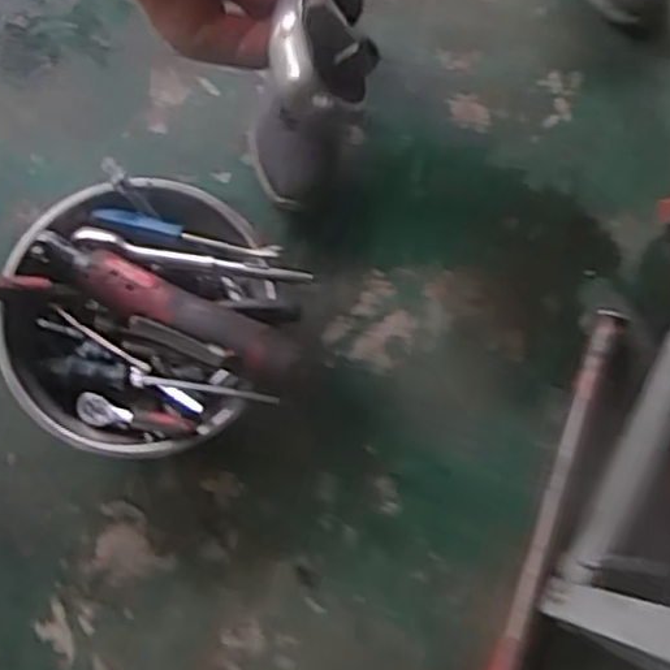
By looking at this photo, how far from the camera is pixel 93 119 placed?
3.192 feet

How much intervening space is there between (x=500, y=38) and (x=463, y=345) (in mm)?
386

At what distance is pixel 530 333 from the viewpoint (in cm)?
93.0

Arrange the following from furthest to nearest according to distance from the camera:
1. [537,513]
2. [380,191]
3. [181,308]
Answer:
1. [380,191]
2. [537,513]
3. [181,308]

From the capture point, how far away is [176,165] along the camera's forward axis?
3.115ft

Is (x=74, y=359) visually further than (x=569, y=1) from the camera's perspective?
No

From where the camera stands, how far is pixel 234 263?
0.84 metres

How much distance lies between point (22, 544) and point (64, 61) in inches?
21.25

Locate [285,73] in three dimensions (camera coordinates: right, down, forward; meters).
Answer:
(-0.016, -0.084, 0.274)

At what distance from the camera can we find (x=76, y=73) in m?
0.98

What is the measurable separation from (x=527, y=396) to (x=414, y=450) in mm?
128

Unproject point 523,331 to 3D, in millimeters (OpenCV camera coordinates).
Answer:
(195, -7, 932)

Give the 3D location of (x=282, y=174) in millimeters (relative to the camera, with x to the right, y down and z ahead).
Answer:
(-59, -179, 959)

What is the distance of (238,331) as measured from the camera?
0.78 meters

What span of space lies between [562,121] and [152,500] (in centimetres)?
61.2

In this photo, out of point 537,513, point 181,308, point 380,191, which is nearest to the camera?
point 181,308

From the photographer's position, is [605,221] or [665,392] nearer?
[665,392]

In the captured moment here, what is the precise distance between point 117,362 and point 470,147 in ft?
1.53

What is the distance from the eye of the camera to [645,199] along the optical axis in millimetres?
955

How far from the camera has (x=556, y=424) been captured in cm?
90.2

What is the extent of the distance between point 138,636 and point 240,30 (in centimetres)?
68.7

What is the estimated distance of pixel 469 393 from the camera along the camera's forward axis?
92.2 cm

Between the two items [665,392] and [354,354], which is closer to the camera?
[665,392]
